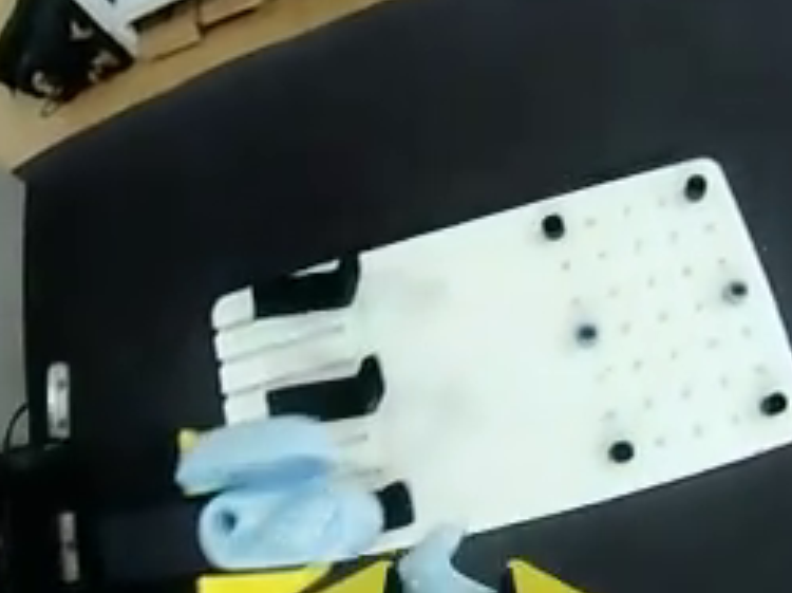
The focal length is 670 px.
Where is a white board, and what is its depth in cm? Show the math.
Location: (505, 417)
Edge pixels: (464, 227), (549, 516)
Span in pixels = √((549 − 464)² + (516 − 227)²) = 301 px
Physical span ≈ 15.6 cm
Distance = focal length × physical span ÷ span in pixels = 670 × 15.6 ÷ 301 = 34.7 cm
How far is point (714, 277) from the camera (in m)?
0.330
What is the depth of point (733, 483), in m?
0.306
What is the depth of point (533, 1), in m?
0.402
